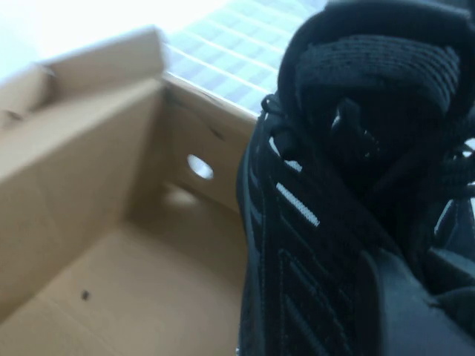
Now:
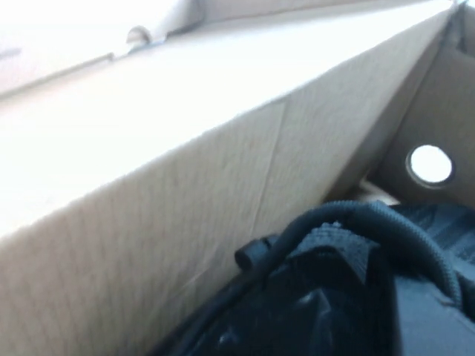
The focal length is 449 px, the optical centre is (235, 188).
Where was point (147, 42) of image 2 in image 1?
[13, 118]
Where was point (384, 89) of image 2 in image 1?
[126, 136]
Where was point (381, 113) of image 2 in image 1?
[139, 147]
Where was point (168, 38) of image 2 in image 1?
[29, 111]
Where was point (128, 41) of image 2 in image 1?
out of view
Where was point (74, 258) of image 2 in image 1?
out of view
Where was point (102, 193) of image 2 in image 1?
out of view
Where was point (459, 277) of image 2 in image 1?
on the gripper
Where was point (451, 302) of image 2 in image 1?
on the gripper
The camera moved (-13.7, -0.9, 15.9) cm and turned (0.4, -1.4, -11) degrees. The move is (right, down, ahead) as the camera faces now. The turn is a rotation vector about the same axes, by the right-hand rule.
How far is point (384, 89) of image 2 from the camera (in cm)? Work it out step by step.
Match in image 1: (126, 136)
Lens distortion: small
Without the rotation = (126, 136) rotated by (-0.4, 1.4, 11) degrees = (149, 121)
Shift in x = 149 - 384 = -235 px
Pixels from centre = 149 - 235 = -86 px
Depth = (focal length * move right - pixels from centre * move ahead) / shift = (449 * (-13.7) - (-86) * 15.9) / (-235) = (-6151.3 - (-1367.4)) / (-235) = -4783.9 / (-235) = 20.4 cm
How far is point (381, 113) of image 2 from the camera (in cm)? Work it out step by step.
Match in image 1: (139, 147)
Lens distortion: small
Without the rotation = (139, 147) rotated by (-0.4, 1.4, 11) degrees = (160, 134)
Shift in x = 160 - 381 = -221 px
Pixels from centre = 160 - 235 = -75 px
Depth = (focal length * move right - pixels from centre * move ahead) / shift = (449 * (-13.7) - (-75) * 15.9) / (-221) = (-6151.3 - (-1192.5)) / (-221) = -4958.8 / (-221) = 22.4 cm
